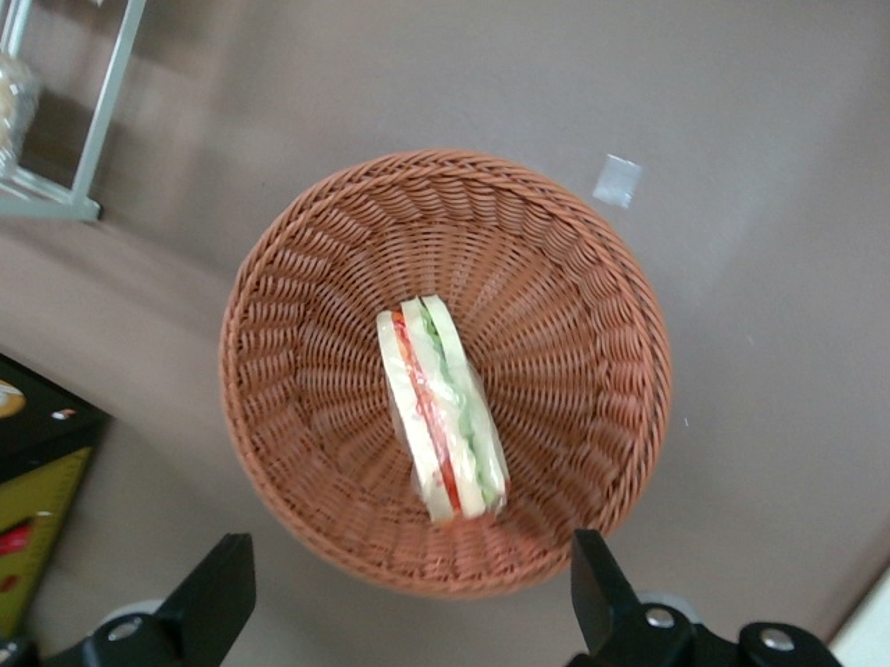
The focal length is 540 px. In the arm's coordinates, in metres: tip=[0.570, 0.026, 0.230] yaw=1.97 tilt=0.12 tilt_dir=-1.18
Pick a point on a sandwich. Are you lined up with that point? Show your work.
Sandwich: pixel (441, 412)
Where the gripper would land: (460, 385)
Offset right in the picture ≈ -0.011 m
Offset up in the picture ≈ -0.013 m
Picture right, in the arm's axes = (cos(yaw), sin(yaw)) = (cos(1.97), sin(1.97)) = (-0.389, 0.921)
Picture up, in the arm's axes = (-sin(yaw), cos(yaw)) = (-0.921, -0.389)
Move = offset right · picture right + offset up · picture up = -0.011 · (-0.389, 0.921) + (-0.013) · (-0.921, -0.389) = (0.016, -0.005) m
Goal = tip + move = (0.570, 0.026) + (0.016, -0.005) = (0.586, 0.021) m
Length of the move = √(0.016² + (-0.005)²) = 0.017 m
Lined up (within 0.02 m)? 0.017 < 0.02, so yes
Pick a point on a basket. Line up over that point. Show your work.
Basket: pixel (313, 318)
Where the gripper would land: (460, 385)
Offset right in the picture ≈ -0.115 m
Offset up in the picture ≈ 0.030 m
Picture right, in the arm's axes = (cos(yaw), sin(yaw)) = (cos(1.97), sin(1.97)) = (-0.389, 0.921)
Picture up, in the arm's axes = (-sin(yaw), cos(yaw)) = (-0.921, -0.389)
Move = offset right · picture right + offset up · picture up = -0.115 · (-0.389, 0.921) + 0.030 · (-0.921, -0.389) = (0.017, -0.118) m
Goal = tip + move = (0.570, 0.026) + (0.017, -0.118) = (0.587, -0.092) m
Length of the move = √(0.017² + (-0.118)²) = 0.119 m
Already lined up (within 0.02 m)? 0.119 ≥ 0.02, so no
